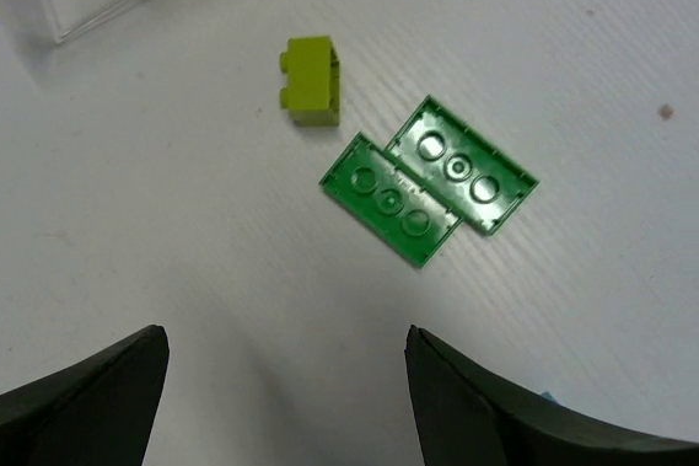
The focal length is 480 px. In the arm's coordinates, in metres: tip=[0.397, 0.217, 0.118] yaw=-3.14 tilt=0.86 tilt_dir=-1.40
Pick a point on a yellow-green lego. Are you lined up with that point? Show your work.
Yellow-green lego: at (313, 79)
Spot straight below the gripper: (331, 309)
Gap right in the image ≈ -0.005 m
Gap up in the image ≈ 0.104 m
Image right, in the arm's axes = (cos(yaw), sin(yaw)) = (cos(-3.14), sin(-3.14)) = (-1.000, -0.002)
Image up, in the arm's axes = (-sin(yaw), cos(yaw)) = (0.002, -1.000)
Move = gap right × image right + gap up × image up = -0.005 × (-1.000, -0.002) + 0.104 × (0.002, -1.000) = (0.005, -0.104) m
New position = tip + move = (0.397, 0.217) + (0.005, -0.104) = (0.402, 0.113) m
Distance to move = √(0.005² + (-0.104)²) = 0.104 m
Lined up (within 0.02 m)? 0.104 ≥ 0.02, so no
